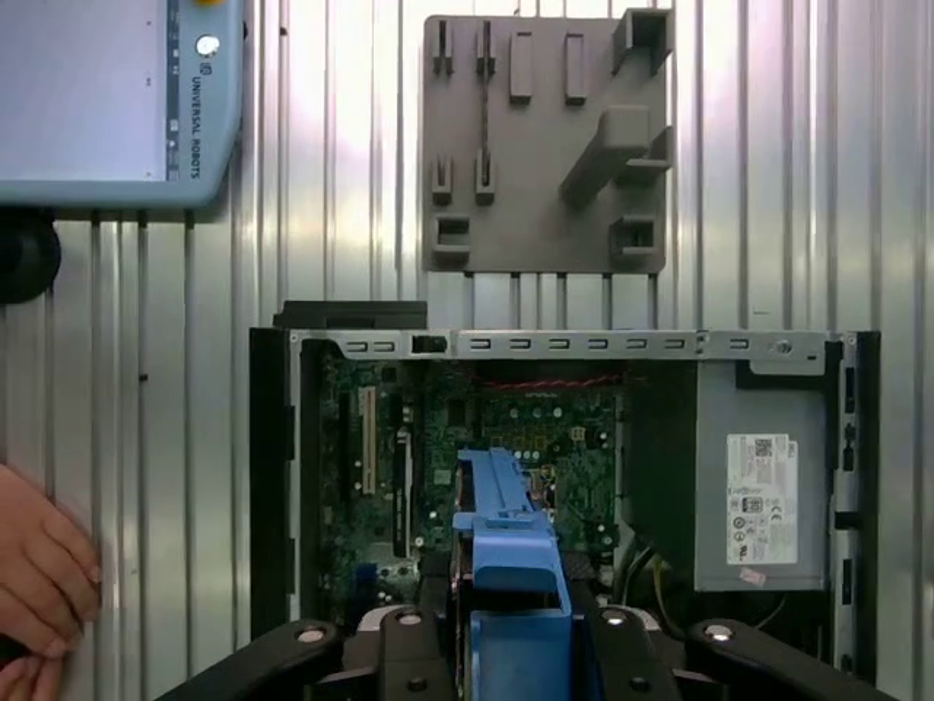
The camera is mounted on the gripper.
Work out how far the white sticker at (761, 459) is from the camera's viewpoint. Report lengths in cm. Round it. ~34 cm
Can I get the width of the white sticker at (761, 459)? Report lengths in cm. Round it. ~4 cm
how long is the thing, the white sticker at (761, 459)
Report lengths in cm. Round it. ~8 cm
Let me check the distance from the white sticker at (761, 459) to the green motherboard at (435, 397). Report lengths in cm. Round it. ~25 cm
